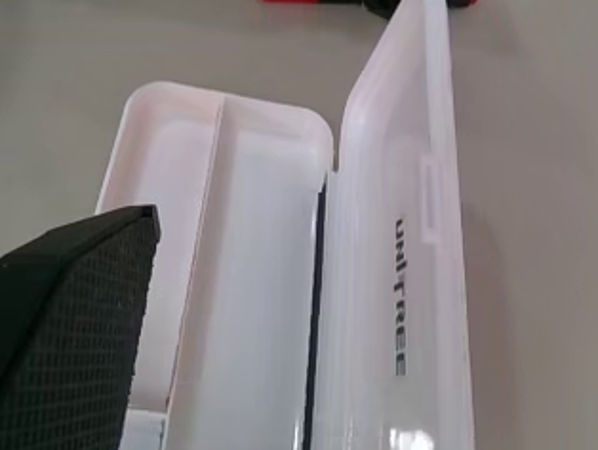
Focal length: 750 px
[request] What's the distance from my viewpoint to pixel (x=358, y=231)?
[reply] roughly 30.5 centimeters
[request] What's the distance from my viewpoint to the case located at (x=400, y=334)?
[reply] roughly 23.8 centimeters
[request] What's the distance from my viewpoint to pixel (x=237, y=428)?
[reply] roughly 26.7 centimeters
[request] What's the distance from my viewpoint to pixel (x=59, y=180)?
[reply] roughly 29.9 centimeters
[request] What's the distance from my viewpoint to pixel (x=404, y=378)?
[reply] roughly 23.0 centimeters
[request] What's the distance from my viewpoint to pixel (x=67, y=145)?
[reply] roughly 30.6 centimeters
